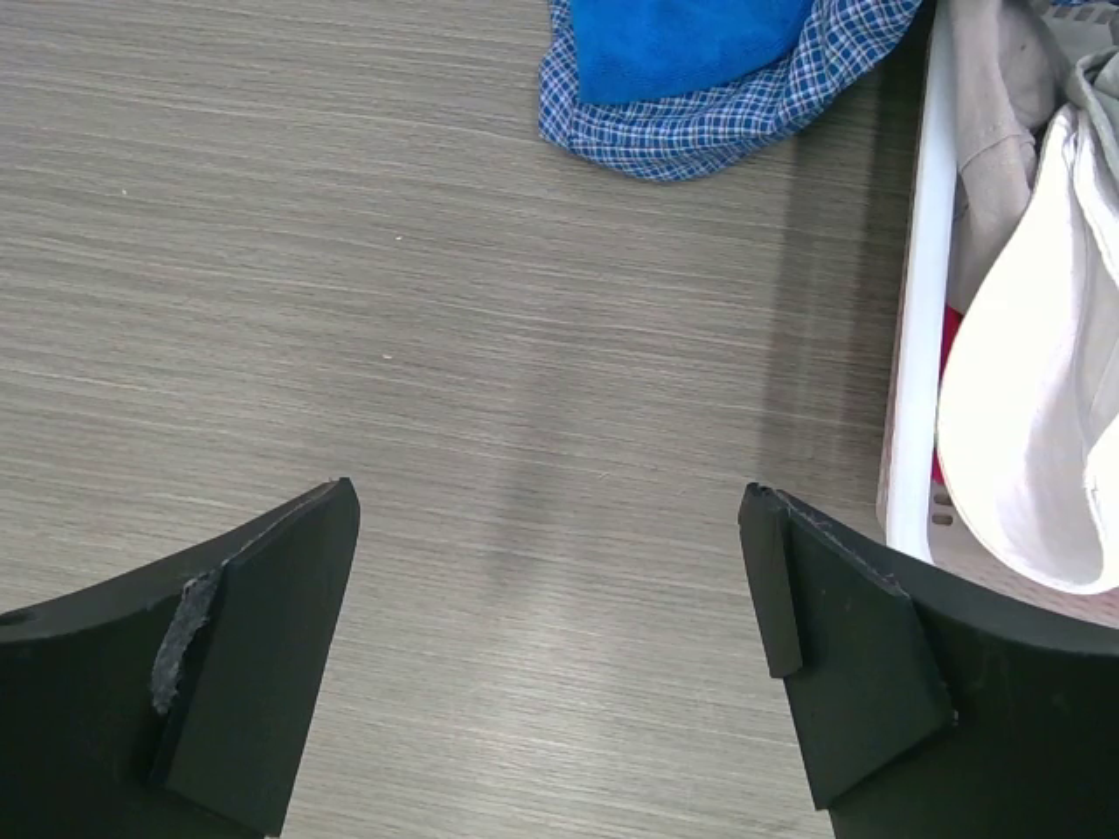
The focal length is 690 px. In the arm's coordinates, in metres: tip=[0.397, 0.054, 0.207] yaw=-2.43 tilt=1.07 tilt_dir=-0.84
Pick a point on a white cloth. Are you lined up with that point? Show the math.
White cloth: pixel (1027, 427)
Spot straight below the gripper: (567, 532)
Offset right in the image: about 0.169 m
Offset up in the image: about 0.035 m
Image right, in the arm's axes = (cos(yaw), sin(yaw)) = (cos(-2.43), sin(-2.43)) = (-0.757, -0.653)
Image up, in the arm's axes = (-sin(yaw), cos(yaw)) = (0.653, -0.757)
Move = offset right * image right + offset up * image up = 0.169 * (-0.757, -0.653) + 0.035 * (0.653, -0.757) = (-0.105, -0.137) m
New position = tip + move = (0.397, 0.054) + (-0.105, -0.137) = (0.292, -0.083) m
Length of the move = sqrt((-0.105)^2 + (-0.137)^2) = 0.173 m
Lined up (within 0.02 m)? 0.173 >= 0.02, so no
